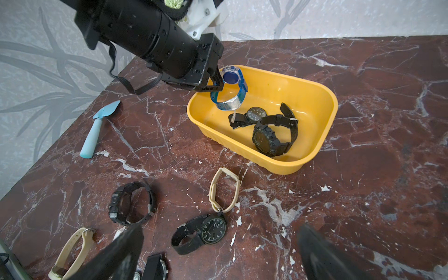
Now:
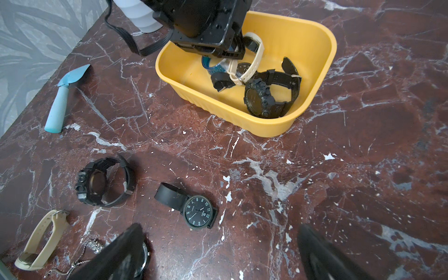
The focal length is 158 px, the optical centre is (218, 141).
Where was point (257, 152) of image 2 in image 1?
[263, 182]
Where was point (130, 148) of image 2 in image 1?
[152, 174]
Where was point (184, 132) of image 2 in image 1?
[200, 162]
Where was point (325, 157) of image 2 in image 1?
[322, 188]
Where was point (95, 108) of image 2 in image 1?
[123, 138]
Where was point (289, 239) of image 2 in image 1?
[293, 262]
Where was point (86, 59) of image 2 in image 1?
[117, 96]
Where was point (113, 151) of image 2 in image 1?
[137, 176]
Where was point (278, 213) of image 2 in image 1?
[282, 237]
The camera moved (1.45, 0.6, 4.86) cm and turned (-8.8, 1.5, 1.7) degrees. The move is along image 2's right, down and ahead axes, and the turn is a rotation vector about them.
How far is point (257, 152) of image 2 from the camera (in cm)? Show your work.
Match in image 1: (263, 182)
Lens distortion: small
Corrected for the turn = (263, 182) rotated by (8.8, -1.5, -1.7) degrees = (258, 155)
Disparity in y = 155 − 152 = 3 px, too small to triangulate
Depth ≈ 23.3 cm
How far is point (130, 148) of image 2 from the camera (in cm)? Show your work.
Match in image 1: (152, 174)
Lens distortion: small
Corrected for the turn = (152, 174) rotated by (8.8, -1.5, -1.7) degrees = (149, 151)
Disparity in x = 149 − 130 = 19 px
Pixels from centre = 149 − 218 = -69 px
Depth = (focal length × move right − pixels from centre × move ahead) ÷ disparity = (158 × 1.45 − (-69) × 4.86) ÷ 19 = (229.1 − (-335.34)) ÷ 19 = 564.44 ÷ 19 = 29.7 cm
